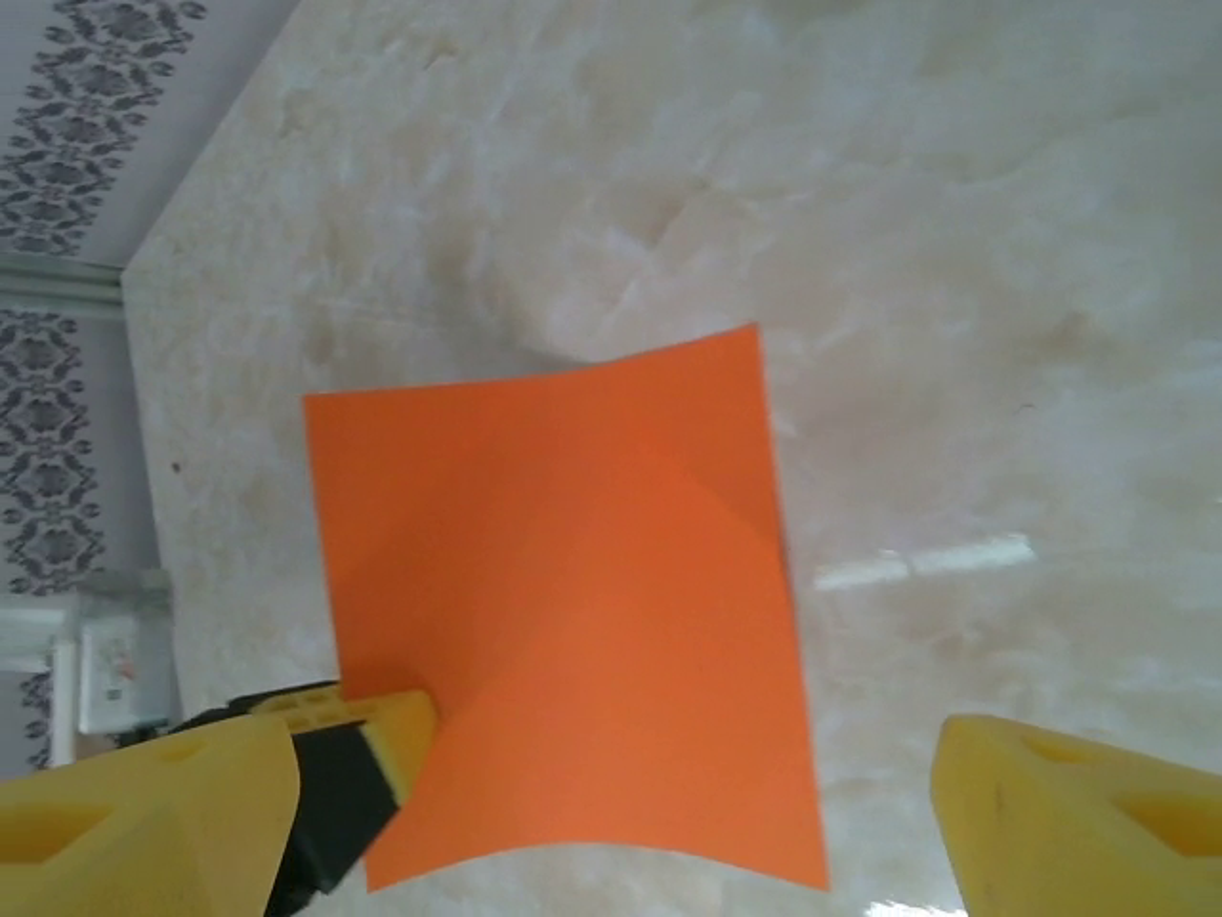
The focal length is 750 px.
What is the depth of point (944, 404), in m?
0.214
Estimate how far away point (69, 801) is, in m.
0.071
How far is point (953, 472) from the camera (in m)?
0.214
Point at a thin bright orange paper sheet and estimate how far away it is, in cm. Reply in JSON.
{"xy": [554, 545], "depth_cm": 29.7}
